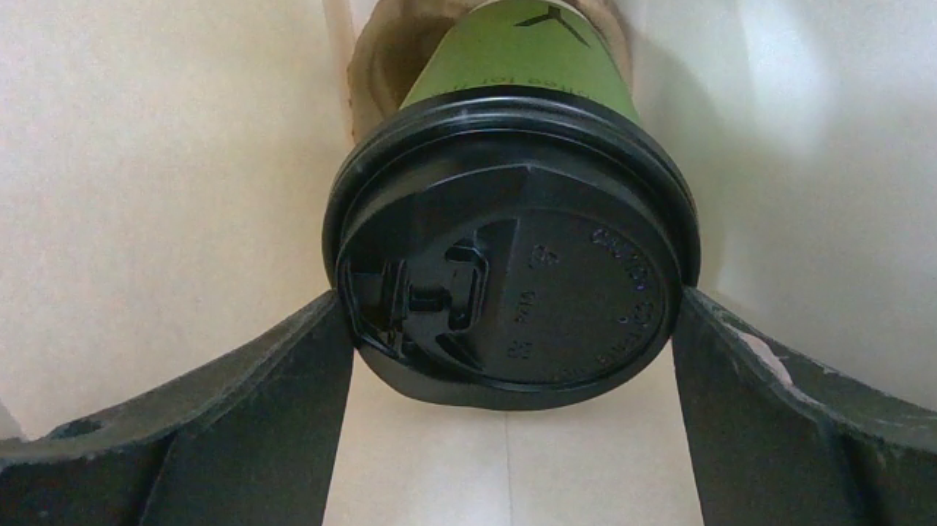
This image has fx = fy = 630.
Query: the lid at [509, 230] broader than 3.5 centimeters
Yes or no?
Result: yes
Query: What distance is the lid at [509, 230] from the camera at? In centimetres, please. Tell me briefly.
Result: 12.6 centimeters.
